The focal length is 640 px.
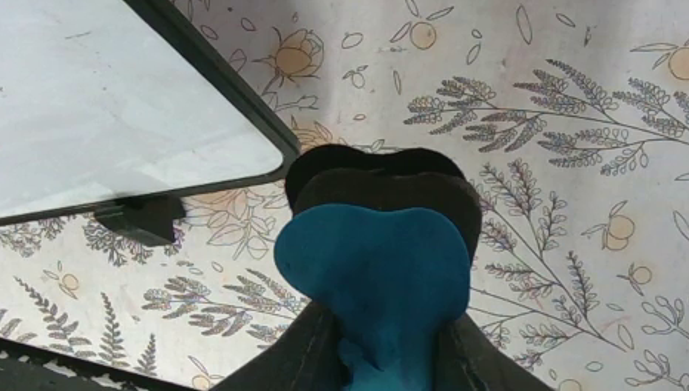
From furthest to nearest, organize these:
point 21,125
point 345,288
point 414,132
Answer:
point 414,132 > point 21,125 > point 345,288

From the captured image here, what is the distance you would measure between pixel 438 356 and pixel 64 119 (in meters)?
0.126

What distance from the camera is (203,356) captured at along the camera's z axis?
0.931 feet

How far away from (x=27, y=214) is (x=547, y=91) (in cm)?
19.9

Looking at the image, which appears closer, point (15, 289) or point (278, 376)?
point (278, 376)

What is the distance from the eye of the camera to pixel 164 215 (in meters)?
0.248

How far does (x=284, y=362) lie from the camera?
0.100m

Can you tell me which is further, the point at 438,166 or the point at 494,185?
the point at 494,185

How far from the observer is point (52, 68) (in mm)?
162

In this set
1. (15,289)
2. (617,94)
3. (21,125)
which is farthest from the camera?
(15,289)

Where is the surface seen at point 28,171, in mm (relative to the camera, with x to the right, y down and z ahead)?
(-102, -8, 216)

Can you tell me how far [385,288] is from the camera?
119mm

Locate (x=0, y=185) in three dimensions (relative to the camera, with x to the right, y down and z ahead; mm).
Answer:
(-117, -3, 228)

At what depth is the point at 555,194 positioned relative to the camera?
0.751ft

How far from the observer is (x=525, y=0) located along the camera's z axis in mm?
216

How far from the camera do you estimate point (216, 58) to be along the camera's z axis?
0.534ft

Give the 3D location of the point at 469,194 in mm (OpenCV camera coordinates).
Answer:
(24, 0, 119)

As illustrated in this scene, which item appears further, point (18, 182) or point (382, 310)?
point (18, 182)

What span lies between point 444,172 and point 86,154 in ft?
0.421

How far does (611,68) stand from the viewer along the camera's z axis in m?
0.214

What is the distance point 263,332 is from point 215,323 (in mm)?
22

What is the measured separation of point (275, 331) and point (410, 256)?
169 mm

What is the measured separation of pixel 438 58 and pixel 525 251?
0.255ft
